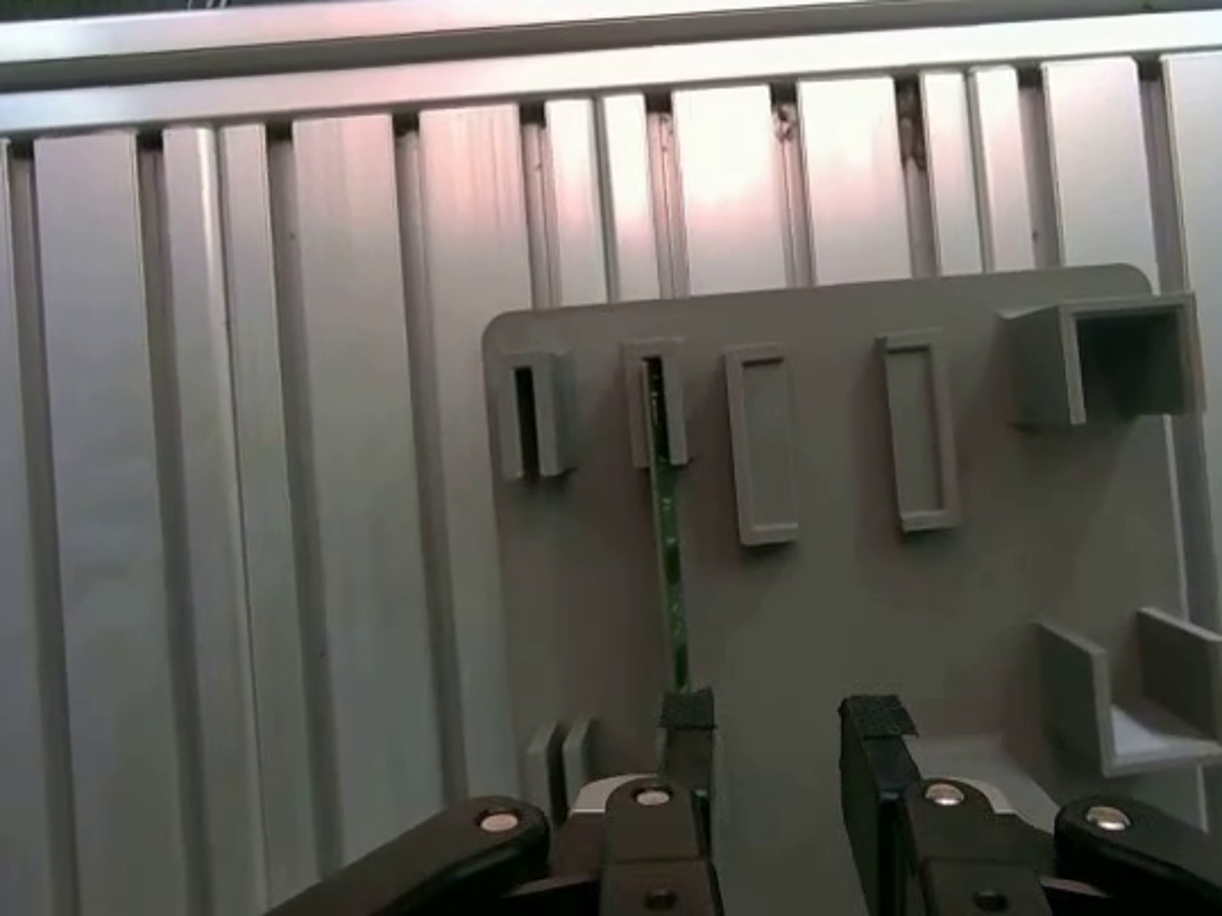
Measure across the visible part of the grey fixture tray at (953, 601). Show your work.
True size ≈ 20.6 cm
Edges: (506, 626), (1179, 571)
Apparent size = √((1179 - 506)² + (626 - 571)²) = 675 px
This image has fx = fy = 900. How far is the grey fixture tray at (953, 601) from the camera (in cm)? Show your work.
Distance = focal length × true size / apparent size = 900 × 20.6 / 675 = 27.5 cm
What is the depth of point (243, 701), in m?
0.272
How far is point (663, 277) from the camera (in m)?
0.284
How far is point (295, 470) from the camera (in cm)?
27.8
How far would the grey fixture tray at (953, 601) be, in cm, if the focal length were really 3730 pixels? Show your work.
Distance = focal length × true size / apparent size = 3730 × 20.6 / 675 = 113.8 cm
